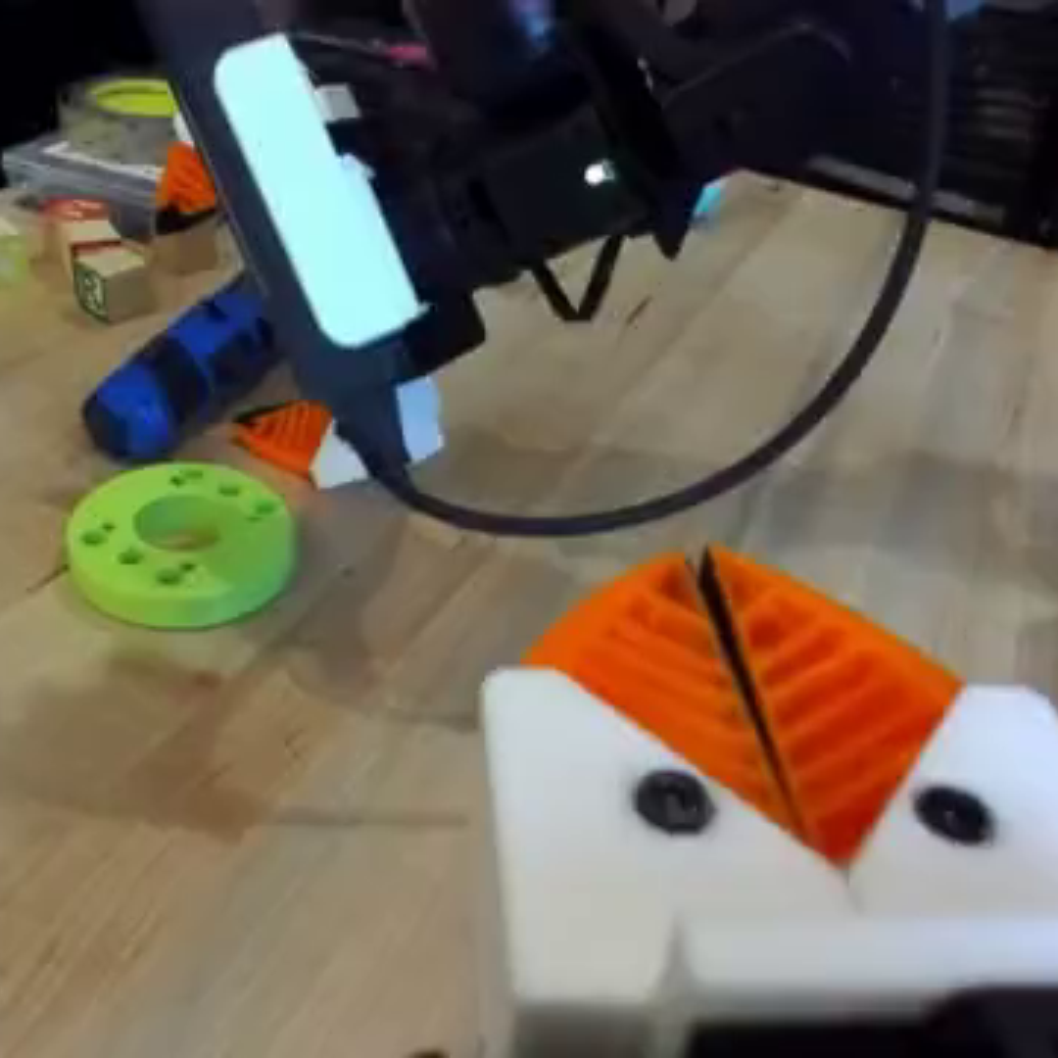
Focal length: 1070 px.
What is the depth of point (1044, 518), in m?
0.532
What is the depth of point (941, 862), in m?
0.107
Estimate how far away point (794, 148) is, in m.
0.310
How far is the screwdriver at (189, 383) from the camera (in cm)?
48.5
